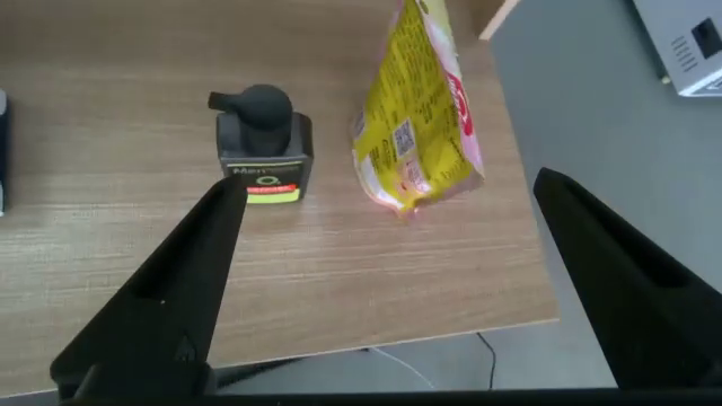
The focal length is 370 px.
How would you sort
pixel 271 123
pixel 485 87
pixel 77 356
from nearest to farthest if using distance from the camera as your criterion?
pixel 77 356
pixel 271 123
pixel 485 87

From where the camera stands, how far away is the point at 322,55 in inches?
16.16

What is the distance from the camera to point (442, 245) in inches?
14.90

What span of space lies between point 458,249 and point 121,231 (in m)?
0.314

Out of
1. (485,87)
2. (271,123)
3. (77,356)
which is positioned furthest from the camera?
(485,87)

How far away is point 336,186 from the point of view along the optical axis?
36.9cm

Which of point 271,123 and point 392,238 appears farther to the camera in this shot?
point 392,238

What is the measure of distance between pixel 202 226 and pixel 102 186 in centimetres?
28.0

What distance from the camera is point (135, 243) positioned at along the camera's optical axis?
0.998 ft

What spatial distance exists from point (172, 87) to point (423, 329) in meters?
0.335

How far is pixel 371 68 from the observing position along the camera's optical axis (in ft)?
1.387

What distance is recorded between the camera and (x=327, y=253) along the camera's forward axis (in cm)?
34.4

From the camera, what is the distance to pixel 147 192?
0.319 m

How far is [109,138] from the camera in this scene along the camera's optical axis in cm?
32.3

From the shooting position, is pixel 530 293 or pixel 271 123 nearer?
pixel 271 123

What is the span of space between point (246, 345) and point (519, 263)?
287 mm

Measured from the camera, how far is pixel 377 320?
33.5cm

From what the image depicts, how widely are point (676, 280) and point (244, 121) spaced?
0.226 meters

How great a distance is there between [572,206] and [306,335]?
265mm

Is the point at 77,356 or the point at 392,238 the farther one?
the point at 392,238

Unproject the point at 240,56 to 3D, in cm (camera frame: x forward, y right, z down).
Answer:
(38.2, -12.4, -15.2)

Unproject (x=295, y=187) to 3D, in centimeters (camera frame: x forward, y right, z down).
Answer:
(31.5, -5.5, -1.2)

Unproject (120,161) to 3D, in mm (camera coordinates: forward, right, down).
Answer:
(320, -210, -35)
